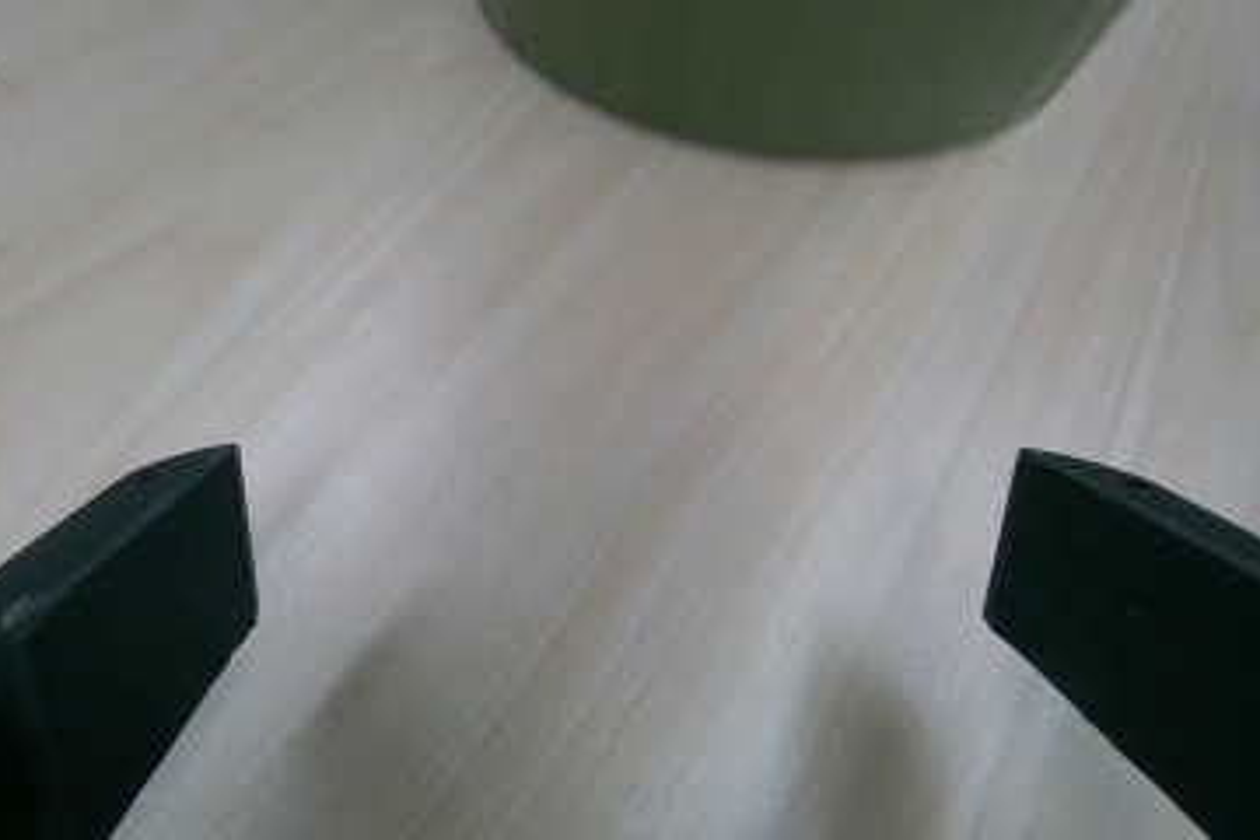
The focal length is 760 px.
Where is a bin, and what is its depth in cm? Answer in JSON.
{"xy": [789, 71], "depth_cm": 14.6}
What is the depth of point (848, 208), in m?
0.160
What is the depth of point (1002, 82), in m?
0.151
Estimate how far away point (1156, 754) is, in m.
0.067
